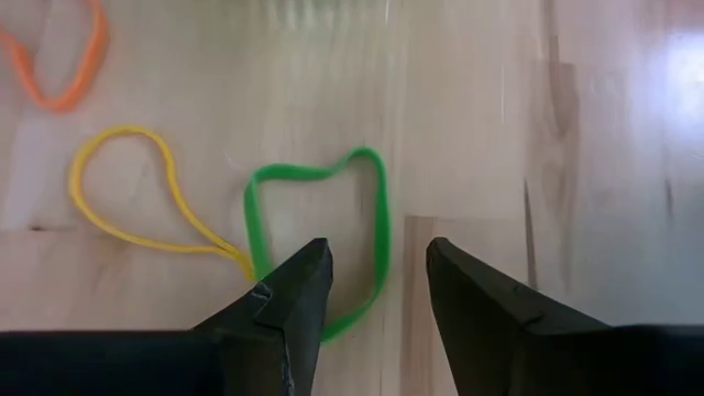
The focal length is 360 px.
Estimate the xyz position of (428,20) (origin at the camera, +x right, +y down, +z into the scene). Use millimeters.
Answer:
(31, -68, 139)

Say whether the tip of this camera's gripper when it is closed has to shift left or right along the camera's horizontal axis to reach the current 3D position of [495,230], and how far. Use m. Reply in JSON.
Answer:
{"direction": "right", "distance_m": 0.040}

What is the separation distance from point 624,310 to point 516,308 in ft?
0.289

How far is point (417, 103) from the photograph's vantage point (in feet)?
0.433

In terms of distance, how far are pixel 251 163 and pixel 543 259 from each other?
0.107 m

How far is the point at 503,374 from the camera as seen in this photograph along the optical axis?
0.066 meters

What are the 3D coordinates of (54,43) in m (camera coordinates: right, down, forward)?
(-0.105, -0.054, 0.126)

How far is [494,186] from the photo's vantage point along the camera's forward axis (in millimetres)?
128

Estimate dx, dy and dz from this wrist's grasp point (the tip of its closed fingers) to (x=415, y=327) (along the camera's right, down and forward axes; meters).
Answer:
(0.011, 0.025, 0.007)

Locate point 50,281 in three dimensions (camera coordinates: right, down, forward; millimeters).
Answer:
(-94, 27, 111)

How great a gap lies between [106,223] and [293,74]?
0.080 m

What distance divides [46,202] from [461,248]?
13.8 cm

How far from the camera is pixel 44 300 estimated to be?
110mm

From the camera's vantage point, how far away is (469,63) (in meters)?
0.137

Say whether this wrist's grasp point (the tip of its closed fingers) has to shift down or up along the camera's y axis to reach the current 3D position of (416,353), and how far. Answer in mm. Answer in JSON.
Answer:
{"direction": "down", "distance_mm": 33}

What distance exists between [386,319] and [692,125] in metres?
0.142

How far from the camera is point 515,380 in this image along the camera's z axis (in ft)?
0.204

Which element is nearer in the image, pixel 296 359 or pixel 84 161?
pixel 296 359

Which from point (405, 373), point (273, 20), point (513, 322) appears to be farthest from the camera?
point (273, 20)

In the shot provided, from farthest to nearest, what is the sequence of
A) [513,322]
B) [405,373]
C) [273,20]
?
[273,20] > [405,373] > [513,322]

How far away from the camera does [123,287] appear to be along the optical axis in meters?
0.112

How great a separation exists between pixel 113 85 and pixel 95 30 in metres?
0.023

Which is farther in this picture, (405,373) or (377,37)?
(377,37)

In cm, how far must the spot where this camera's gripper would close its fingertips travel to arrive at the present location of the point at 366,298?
1.8

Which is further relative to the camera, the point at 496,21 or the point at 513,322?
the point at 496,21

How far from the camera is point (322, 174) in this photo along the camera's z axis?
12.4 cm

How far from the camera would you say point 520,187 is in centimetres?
12.9
